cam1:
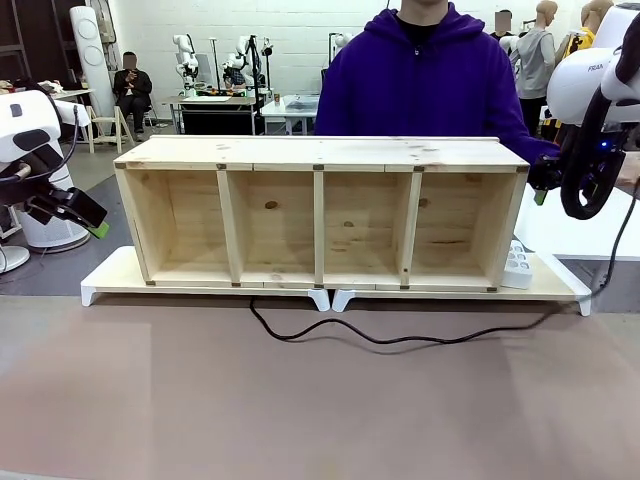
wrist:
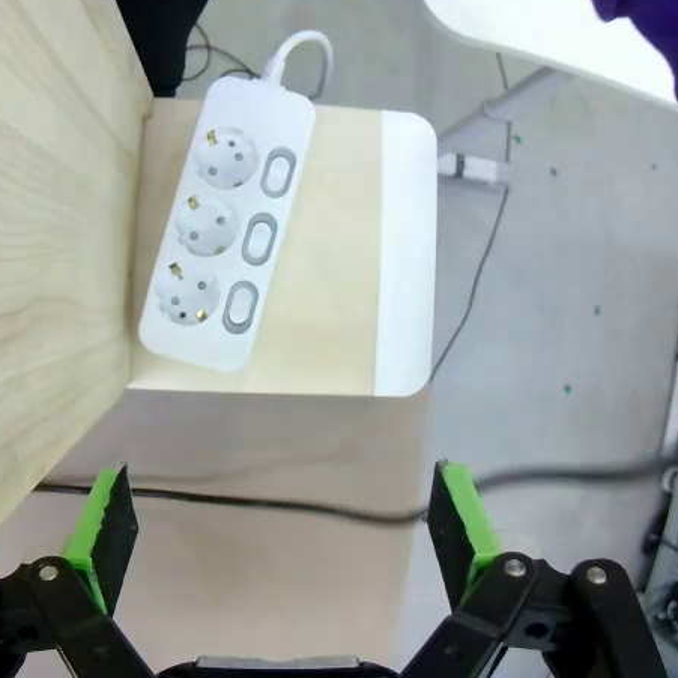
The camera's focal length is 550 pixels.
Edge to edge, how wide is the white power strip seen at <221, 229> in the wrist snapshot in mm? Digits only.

67

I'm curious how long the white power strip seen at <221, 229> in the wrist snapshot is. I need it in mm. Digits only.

178

